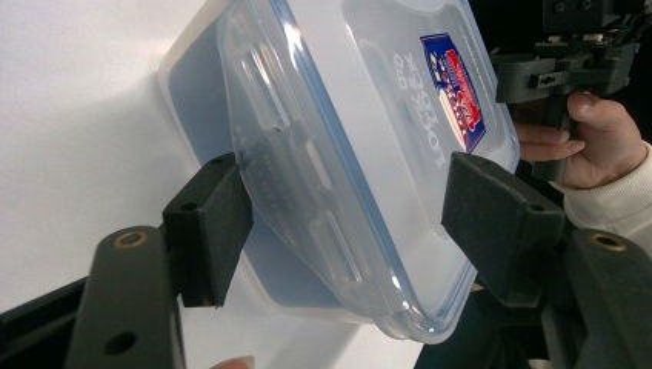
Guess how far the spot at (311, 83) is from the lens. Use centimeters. around 7.6 cm
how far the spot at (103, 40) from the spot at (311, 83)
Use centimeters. around 8.5 cm
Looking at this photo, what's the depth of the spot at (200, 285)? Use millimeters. around 71 mm
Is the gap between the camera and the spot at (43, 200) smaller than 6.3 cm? no
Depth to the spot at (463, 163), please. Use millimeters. around 85 mm
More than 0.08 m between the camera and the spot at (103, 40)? yes
